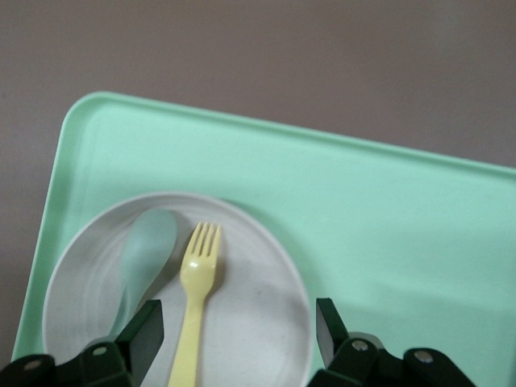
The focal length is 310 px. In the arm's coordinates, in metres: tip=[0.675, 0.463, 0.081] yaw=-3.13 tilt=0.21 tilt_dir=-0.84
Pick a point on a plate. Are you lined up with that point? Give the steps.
Plate: at (256, 340)
Going straight down, the gripper lands at: (258, 278)
Error right in the picture ≈ -0.003 m
Error up in the picture ≈ -0.047 m
Picture right, in the arm's axes = (cos(yaw), sin(yaw)) = (cos(-3.13), sin(-3.13)) = (-1.000, -0.012)
Picture up, in the arm's axes = (-sin(yaw), cos(yaw)) = (0.012, -1.000)
Move = error right × picture right + error up × picture up = -0.003 × (-1.000, -0.012) + (-0.047) × (0.012, -1.000) = (0.002, 0.047) m
Goal = tip + move = (0.675, 0.463) + (0.002, 0.047) = (0.677, 0.510) m
Distance to move = √(0.002² + 0.047²) = 0.047 m
Lined up (within 0.02 m)? 0.047 ≥ 0.02, so no
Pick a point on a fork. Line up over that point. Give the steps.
Fork: at (199, 261)
Going straight down, the gripper lands at: (258, 278)
Error right in the picture ≈ -0.042 m
Error up in the picture ≈ 0.014 m
Picture right, in the arm's axes = (cos(yaw), sin(yaw)) = (cos(-3.13), sin(-3.13)) = (-1.000, -0.012)
Picture up, in the arm's axes = (-sin(yaw), cos(yaw)) = (0.012, -1.000)
Move = error right × picture right + error up × picture up = -0.042 × (-1.000, -0.012) + 0.014 × (0.012, -1.000) = (0.042, -0.013) m
Goal = tip + move = (0.675, 0.463) + (0.042, -0.013) = (0.717, 0.450) m
Distance to move = √(0.042² + (-0.013)²) = 0.044 m
Lined up before moving (within 0.02 m)? 0.044 ≥ 0.02, so no
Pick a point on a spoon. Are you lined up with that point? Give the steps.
Spoon: at (147, 249)
Going straight down, the gripper lands at: (258, 278)
Error right in the picture ≈ -0.077 m
Error up in the picture ≈ 0.025 m
Picture right, in the arm's axes = (cos(yaw), sin(yaw)) = (cos(-3.13), sin(-3.13)) = (-1.000, -0.012)
Picture up, in the arm's axes = (-sin(yaw), cos(yaw)) = (0.012, -1.000)
Move = error right × picture right + error up × picture up = -0.077 × (-1.000, -0.012) + 0.025 × (0.012, -1.000) = (0.077, -0.024) m
Goal = tip + move = (0.675, 0.463) + (0.077, -0.024) = (0.752, 0.439) m
Distance to move = √(0.077² + (-0.024)²) = 0.081 m
Lined up (within 0.02 m)? 0.081 ≥ 0.02, so no
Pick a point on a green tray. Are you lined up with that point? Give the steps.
Green tray: at (397, 233)
Going straight down, the gripper lands at: (258, 278)
Error right in the picture ≈ 0.102 m
Error up in the picture ≈ 0.033 m
Picture right, in the arm's axes = (cos(yaw), sin(yaw)) = (cos(-3.13), sin(-3.13)) = (-1.000, -0.012)
Picture up, in the arm's axes = (-sin(yaw), cos(yaw)) = (0.012, -1.000)
Move = error right × picture right + error up × picture up = 0.102 × (-1.000, -0.012) + 0.033 × (0.012, -1.000) = (-0.102, -0.034) m
Goal = tip + move = (0.675, 0.463) + (-0.102, -0.034) = (0.573, 0.429) m
Distance to move = √((-0.102)² + (-0.034)²) = 0.108 m
Lined up (within 0.02 m)? 0.108 ≥ 0.02, so no
